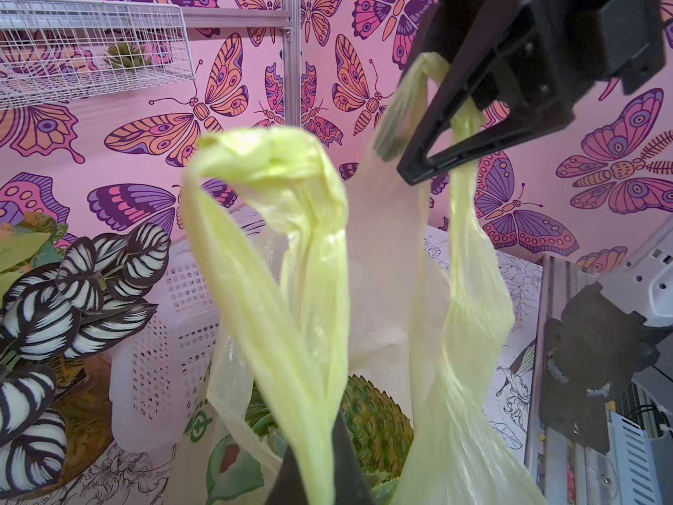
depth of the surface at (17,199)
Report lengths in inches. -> 16.2
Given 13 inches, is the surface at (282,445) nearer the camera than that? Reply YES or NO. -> YES
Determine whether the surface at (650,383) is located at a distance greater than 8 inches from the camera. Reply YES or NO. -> YES
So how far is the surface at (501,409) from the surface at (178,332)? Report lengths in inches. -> 19.7
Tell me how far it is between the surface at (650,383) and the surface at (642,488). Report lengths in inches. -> 6.5
